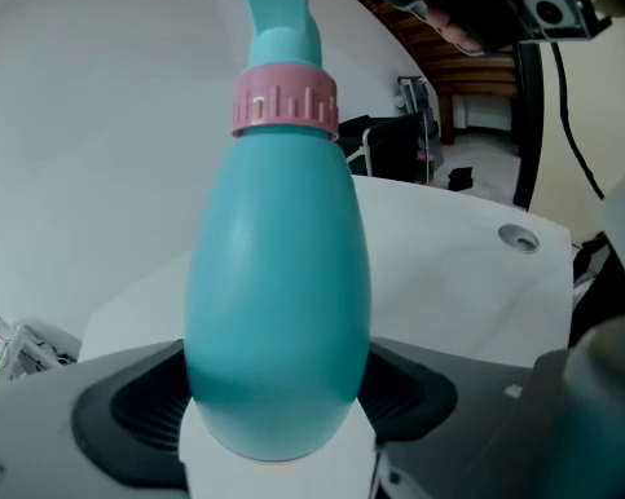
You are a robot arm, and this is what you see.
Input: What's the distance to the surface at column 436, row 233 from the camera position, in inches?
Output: 11.0 inches
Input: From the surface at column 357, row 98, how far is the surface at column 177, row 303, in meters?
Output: 1.892 meters
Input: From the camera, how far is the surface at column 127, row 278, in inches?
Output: 32.1 inches
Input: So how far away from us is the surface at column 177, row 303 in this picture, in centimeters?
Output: 28.0 centimeters
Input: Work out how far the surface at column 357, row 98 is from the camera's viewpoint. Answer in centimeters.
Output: 142.1 centimeters
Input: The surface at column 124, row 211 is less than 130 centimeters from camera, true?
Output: yes
